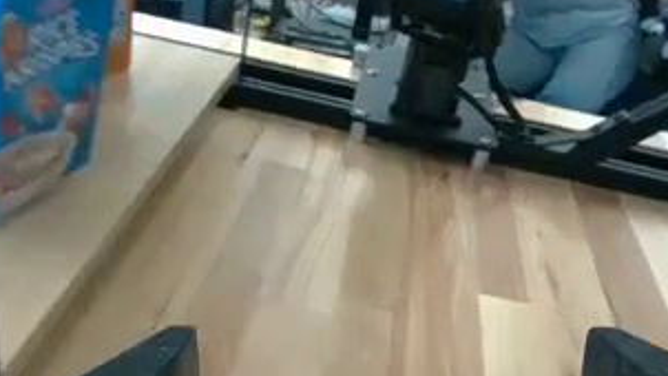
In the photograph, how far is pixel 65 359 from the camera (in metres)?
0.337

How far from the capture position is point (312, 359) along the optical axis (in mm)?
368

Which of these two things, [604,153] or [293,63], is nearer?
[604,153]

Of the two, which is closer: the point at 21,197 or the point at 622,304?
the point at 21,197

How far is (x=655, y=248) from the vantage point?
546 millimetres

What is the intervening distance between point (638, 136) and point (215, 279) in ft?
1.276

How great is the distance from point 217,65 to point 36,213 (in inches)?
10.22

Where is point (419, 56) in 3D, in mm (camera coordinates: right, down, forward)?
(70, -107, 600)

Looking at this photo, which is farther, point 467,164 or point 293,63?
point 293,63

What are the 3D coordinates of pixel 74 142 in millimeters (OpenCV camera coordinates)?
(-139, -24, 386)

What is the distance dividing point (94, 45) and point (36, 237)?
100 millimetres

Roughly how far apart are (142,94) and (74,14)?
0.565 feet

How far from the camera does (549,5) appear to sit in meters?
1.679

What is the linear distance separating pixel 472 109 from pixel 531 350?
0.955 feet

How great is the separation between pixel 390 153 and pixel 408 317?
214 millimetres

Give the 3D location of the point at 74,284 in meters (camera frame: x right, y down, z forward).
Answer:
(-0.117, 0.044, 0.321)

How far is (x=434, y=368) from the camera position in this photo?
378 mm

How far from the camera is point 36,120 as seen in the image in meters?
0.344

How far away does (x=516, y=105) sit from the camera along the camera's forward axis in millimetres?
713

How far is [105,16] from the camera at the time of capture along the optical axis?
0.363 m

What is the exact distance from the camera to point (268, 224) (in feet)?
1.555

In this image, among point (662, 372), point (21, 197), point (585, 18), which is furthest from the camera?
point (585, 18)

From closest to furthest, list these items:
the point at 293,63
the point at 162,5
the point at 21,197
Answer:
the point at 21,197 → the point at 293,63 → the point at 162,5
